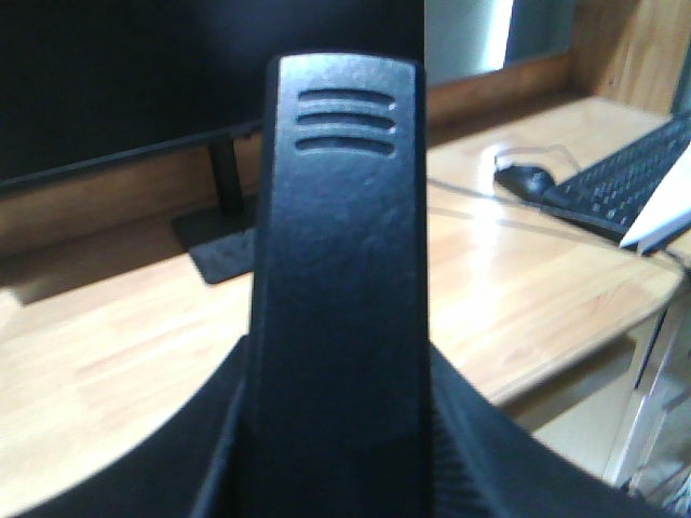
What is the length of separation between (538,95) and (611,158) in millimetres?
386

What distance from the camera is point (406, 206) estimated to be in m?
0.10

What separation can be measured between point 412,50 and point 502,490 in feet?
2.29

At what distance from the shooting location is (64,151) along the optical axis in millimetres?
550

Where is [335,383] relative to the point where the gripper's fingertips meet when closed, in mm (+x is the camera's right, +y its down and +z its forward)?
(0, -5, -30)

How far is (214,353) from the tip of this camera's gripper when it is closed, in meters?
0.46

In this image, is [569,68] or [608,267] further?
[569,68]

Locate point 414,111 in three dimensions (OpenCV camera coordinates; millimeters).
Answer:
(17, -25, 110)

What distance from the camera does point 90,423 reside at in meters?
0.49

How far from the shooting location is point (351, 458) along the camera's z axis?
0.286ft

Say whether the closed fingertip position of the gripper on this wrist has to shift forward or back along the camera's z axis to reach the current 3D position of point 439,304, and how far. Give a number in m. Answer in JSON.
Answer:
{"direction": "forward", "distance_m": 0.477}

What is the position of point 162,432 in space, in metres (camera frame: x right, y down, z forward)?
(-0.026, 0.031, 0.083)

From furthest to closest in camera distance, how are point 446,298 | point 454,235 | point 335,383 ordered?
point 454,235, point 446,298, point 335,383

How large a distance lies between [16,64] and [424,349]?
0.54 metres

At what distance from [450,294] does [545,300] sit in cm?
10.3

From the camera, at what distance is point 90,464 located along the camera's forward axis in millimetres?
450

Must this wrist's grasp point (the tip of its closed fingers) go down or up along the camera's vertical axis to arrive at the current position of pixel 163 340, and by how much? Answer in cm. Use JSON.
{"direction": "down", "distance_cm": 8.4}

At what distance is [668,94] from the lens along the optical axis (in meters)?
1.00

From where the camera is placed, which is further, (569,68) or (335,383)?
(569,68)

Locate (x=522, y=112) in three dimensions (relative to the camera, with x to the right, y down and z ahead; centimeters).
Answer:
(38.3, -24.5, 107.6)

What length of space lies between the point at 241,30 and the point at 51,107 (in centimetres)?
21.1

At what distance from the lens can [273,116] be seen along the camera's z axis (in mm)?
107

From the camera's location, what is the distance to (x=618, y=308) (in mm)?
576

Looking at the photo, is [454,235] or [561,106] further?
[561,106]

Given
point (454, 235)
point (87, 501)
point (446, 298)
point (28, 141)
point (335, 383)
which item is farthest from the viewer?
point (454, 235)

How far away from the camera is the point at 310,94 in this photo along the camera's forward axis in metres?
0.11

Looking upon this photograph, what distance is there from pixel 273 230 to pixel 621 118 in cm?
111.4
